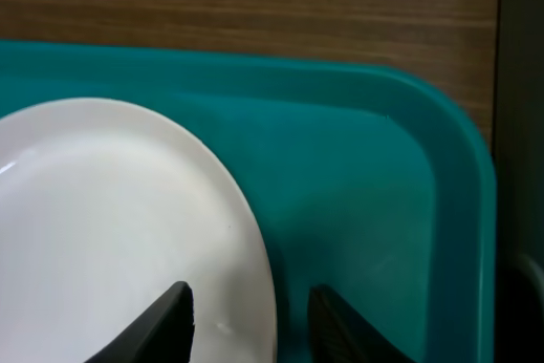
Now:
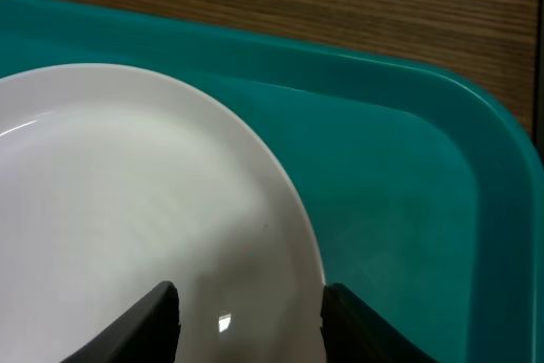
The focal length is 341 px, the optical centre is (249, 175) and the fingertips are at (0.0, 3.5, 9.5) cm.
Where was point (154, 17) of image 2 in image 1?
[128, 48]
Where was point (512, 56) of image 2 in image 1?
[471, 42]
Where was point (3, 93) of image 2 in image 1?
[5, 131]
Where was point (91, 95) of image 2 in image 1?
[79, 127]
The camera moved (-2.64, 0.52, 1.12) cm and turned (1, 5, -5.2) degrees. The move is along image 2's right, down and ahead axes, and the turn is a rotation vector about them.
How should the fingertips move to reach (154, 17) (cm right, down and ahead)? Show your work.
In image 1: (128, 48)
Lens distortion: small
Corrected for the turn = (128, 48) rotated by (-1, -5, 5.2) degrees = (107, 38)
Parallax in x = 107 - 154 = -47 px
Pixels from centre = 107 - 249 = -142 px
Depth = (focal length * move right - pixels from centre * move ahead) / parallax = (341 * (-2.64) - (-142) * 1.12) / (-47) = (-900.24 - (-159.04)) / (-47) = -741.2 / (-47) = 15.8 cm
Right of the camera = (x - centre x) * depth / focal length = (154 - 249) * 15.8 / 341 = -4.4 cm
Down from the camera = (y - centre y) * depth / focal length = (17 - 175) * 15.8 / 341 = -7.3 cm
Offset = (right, down, depth) - fingertips = (-4.4, -7.3, 15.8) - (0.0, 3.5, 9.5) = (-4.4, -10.8, 6.3) cm
Between the fingers? no
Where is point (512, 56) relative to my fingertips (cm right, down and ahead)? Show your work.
In image 1: (471, 42)
Lens distortion: small
Corrected for the turn = (471, 42) rotated by (-1, -5, 5.2) degrees = (440, 74)
Parallax in x = 440 - 512 = -72 px
Pixels from centre = 440 - 249 = 191 px
Depth = (focal length * move right - pixels from centre * move ahead) / parallax = (341 * (-2.64) - 191 * 1.12) / (-72) = (-900.24 - 213.92) / (-72) = -1114.16 / (-72) = 15.5 cm
Right of the camera: about 12.1 cm
Down from the camera: about -5.5 cm
Offset = (right, down, depth) - fingertips = (12.1, -5.5, 15.5) - (0.0, 3.5, 9.5) = (12.1, -9.0, 6.0) cm
Between the fingers? no
